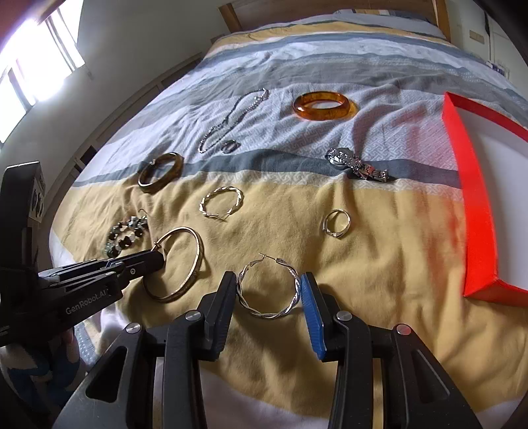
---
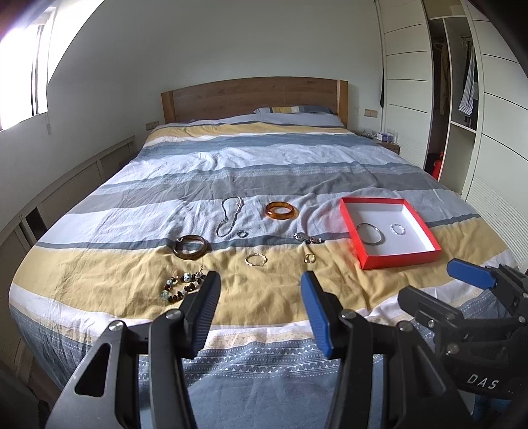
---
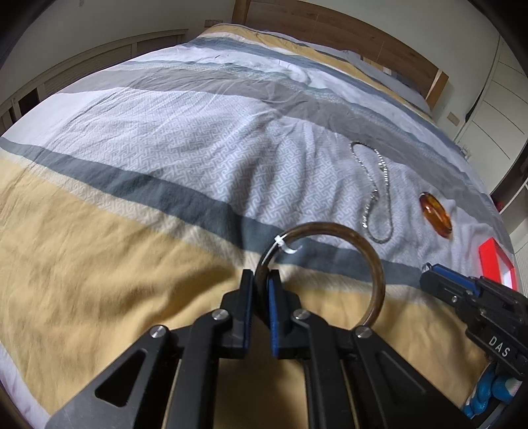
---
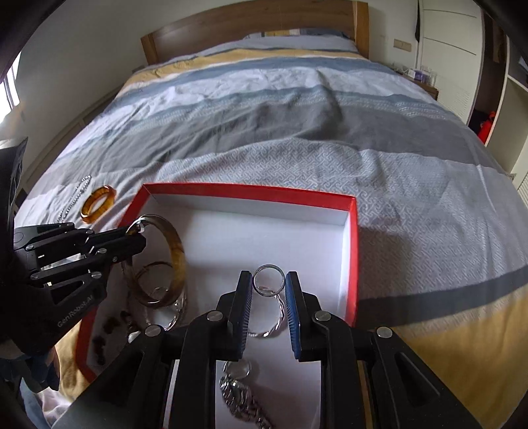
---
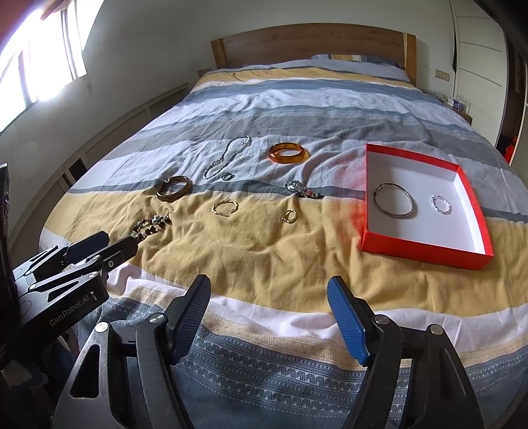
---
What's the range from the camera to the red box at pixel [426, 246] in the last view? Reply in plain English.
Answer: That's 7.1 in.
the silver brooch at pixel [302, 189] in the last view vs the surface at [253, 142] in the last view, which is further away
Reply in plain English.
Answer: The surface at [253, 142] in the last view is farther.
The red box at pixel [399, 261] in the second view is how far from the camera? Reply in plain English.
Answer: It's 12.8 in away.
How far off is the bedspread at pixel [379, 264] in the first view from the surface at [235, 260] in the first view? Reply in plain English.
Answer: Looks like 3.8 in.
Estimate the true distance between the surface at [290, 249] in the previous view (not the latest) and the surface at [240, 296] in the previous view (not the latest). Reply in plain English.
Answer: ~3.2 in
